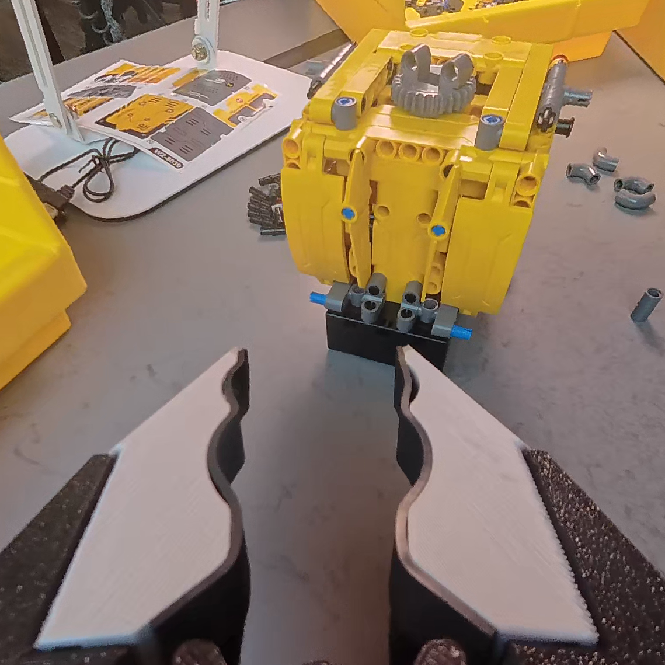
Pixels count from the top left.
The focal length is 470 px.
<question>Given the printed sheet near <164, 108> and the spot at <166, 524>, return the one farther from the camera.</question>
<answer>printed sheet near <164, 108></answer>
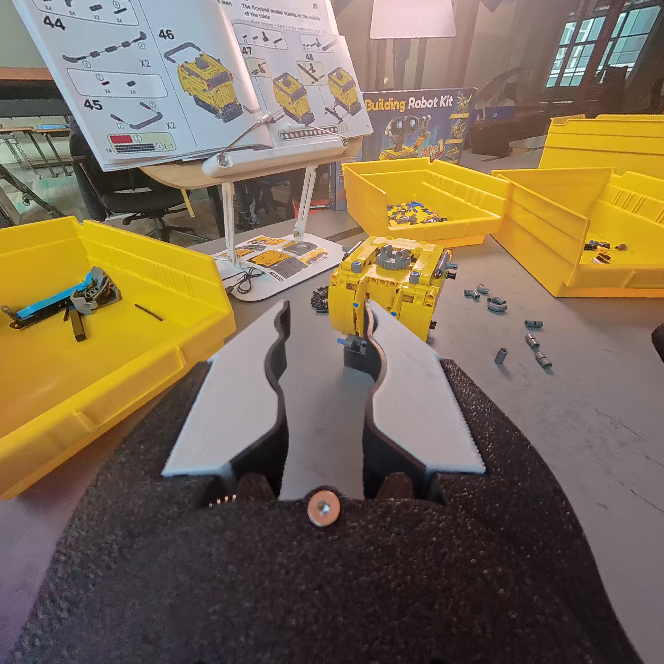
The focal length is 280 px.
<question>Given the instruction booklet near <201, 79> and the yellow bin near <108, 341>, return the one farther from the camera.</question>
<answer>yellow bin</answer>
